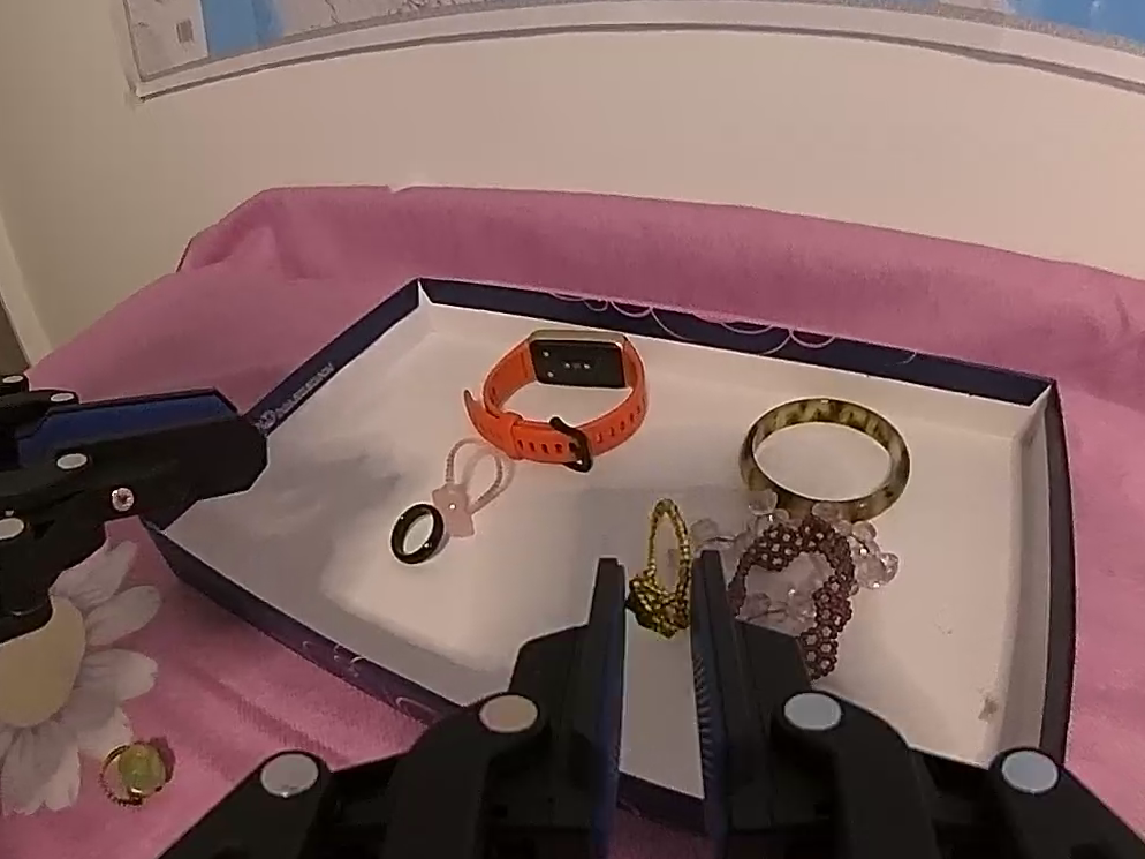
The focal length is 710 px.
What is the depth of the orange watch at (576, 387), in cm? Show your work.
True size ≈ 6.8 cm
Opposite edges: (500, 450), (630, 344)
Size in pixels = sqrt((630 - 500)^2 + (450 - 344)^2) = 168 px
Depth = focal length * true size / size in pixels = 710 * 6.8 / 168 = 28.7 cm
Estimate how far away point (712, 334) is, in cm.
29.1
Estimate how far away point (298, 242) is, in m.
0.46
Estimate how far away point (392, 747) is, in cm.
17.5
